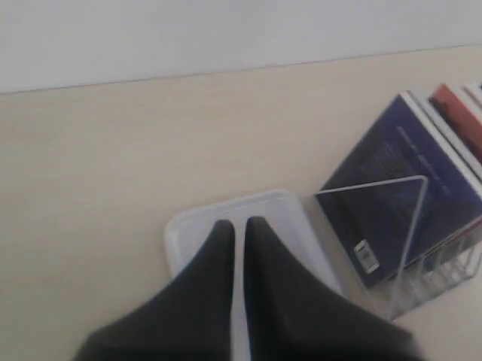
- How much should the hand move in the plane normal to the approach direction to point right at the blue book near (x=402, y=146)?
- right by 0.166 meters and down by 0.046 meters
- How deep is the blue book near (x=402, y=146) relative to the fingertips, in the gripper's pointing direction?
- approximately 0.265 meters
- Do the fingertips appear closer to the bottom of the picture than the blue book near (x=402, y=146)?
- yes
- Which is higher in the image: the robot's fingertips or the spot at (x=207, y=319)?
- the robot's fingertips
